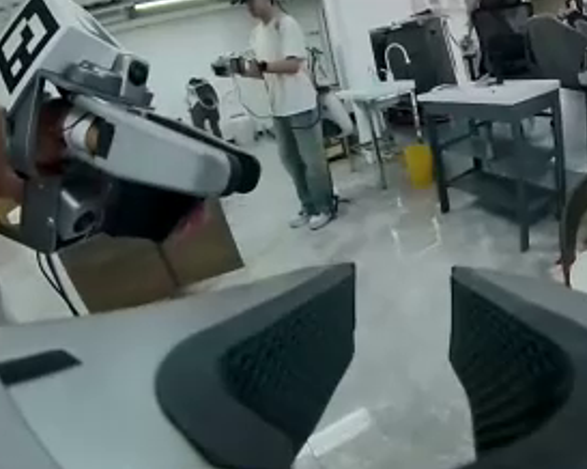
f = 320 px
Q1. What's the distance from my viewpoint to pixel (340, 224), in m? Answer in JSON.
A1. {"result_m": 2.30}

Q2. Is pixel (170, 250) or is pixel (547, 276) the farther one from the camera? Answer in JSON.
A2. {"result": "pixel (170, 250)"}

Q3. What depth would a depth sensor at the camera report for pixel (542, 132), in m? Answer in JSON.
A3. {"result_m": 1.71}

Q4. Which is farther from the spot the photo was taken from, pixel (170, 91) or pixel (125, 216)? Answer in JSON.
A4. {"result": "pixel (170, 91)"}

